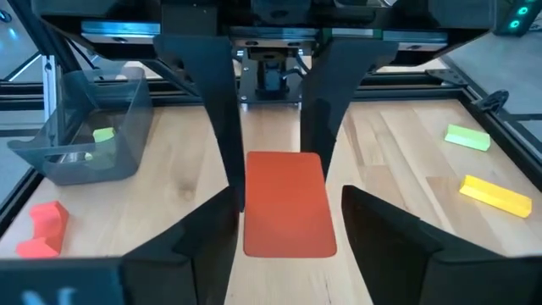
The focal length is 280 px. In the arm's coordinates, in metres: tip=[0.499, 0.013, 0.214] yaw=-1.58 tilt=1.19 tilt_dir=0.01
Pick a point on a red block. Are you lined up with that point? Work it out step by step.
Red block: pixel (49, 215)
Where the gripper would land if lowered vertically: (296, 199)
Gap right in the picture ≈ -0.282 m
Gap up in the picture ≈ 0.122 m (measured in the arm's xy plane; from this camera angle, the point appears below the landing spot)
Picture right, in the arm's axes = (cos(yaw), sin(yaw)) = (cos(-1.58), sin(-1.58)) = (-0.009, -1.000)
Picture up, in the arm's axes = (-sin(yaw), cos(yaw)) = (1.000, -0.009)
Move = gap right * picture right + gap up * picture up = -0.282 * (-0.009, -1.000) + 0.122 * (1.000, -0.009) = (0.125, 0.281) m
Target = tip + move = (0.499, 0.013) + (0.125, 0.281) = (0.624, 0.294) m
Distance to move = sqrt(0.125^2 + 0.281^2) = 0.308 m
Lined up (within 0.02 m)? 0.308 >= 0.02, so no
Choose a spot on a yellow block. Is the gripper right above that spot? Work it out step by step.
Yellow block: pixel (500, 197)
Where the gripper would land if lowered vertically: (296, 199)
Gap right in the picture ≈ 0.282 m
Gap up in the picture ≈ 0.157 m
Picture right, in the arm's axes = (cos(yaw), sin(yaw)) = (cos(-1.58), sin(-1.58)) = (-0.009, -1.000)
Picture up, in the arm's axes = (-sin(yaw), cos(yaw)) = (1.000, -0.009)
Move = gap right * picture right + gap up * picture up = 0.282 * (-0.009, -1.000) + 0.157 * (1.000, -0.009) = (0.154, -0.283) m
Target = tip + move = (0.499, 0.013) + (0.154, -0.283) = (0.653, -0.270) m
Distance to move = sqrt(0.154^2 + (-0.283)^2) = 0.322 m
Lined up (within 0.02 m)? 0.322 >= 0.02, so no
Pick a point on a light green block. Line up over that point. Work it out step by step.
Light green block: pixel (461, 135)
Where the gripper would land if lowered vertically: (296, 199)
Gap right in the picture ≈ 0.290 m
Gap up in the picture ≈ 0.277 m
Picture right, in the arm's axes = (cos(yaw), sin(yaw)) = (cos(-1.58), sin(-1.58)) = (-0.009, -1.000)
Picture up, in the arm's axes = (-sin(yaw), cos(yaw)) = (1.000, -0.009)
Move = gap right * picture right + gap up * picture up = 0.290 * (-0.009, -1.000) + 0.277 * (1.000, -0.009) = (0.274, -0.292) m
Target = tip + move = (0.499, 0.013) + (0.274, -0.292) = (0.773, -0.279) m
Distance to move = sqrt(0.274^2 + (-0.292)^2) = 0.400 m
Lined up before moving (within 0.02 m)? 0.400 >= 0.02, so no
